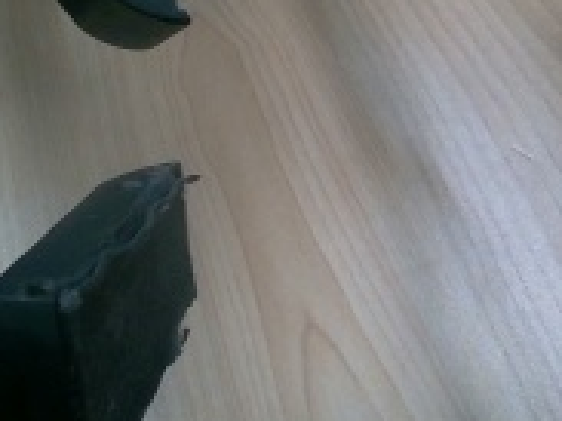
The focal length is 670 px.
What's the range from the camera to the surface at <191, 4>?
a) 61 mm b) 252 mm c) 510 mm d) 124 mm
b)
From the camera, how far is the surface at <514, 192>?
a) 193 mm b) 376 mm c) 734 mm
a)
how far away is the surface at <56, 244> from the camera in this shot
a) 68 mm b) 38 mm
a)
What's the camera depth reading for the surface at <167, 158>?
a) 2305 mm b) 1054 mm c) 220 mm d) 482 mm
c)
What's the distance to the surface at <158, 158> from the camera position?
a) 615 mm b) 221 mm c) 369 mm d) 133 mm
b)
